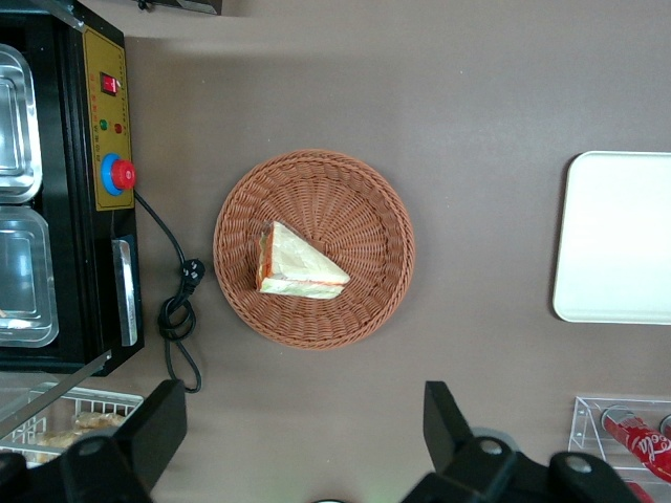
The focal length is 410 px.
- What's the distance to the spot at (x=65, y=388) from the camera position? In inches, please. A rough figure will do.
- 18 in, roughly.
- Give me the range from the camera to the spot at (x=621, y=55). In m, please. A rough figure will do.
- It's 0.58 m away.
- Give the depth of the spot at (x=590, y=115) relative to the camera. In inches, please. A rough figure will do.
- Around 24 in.
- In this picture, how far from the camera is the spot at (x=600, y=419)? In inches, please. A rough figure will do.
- 27 in from the camera.
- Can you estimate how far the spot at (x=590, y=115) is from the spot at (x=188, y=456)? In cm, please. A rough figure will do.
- They're about 86 cm apart.
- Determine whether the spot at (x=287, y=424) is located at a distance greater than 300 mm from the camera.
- Yep.
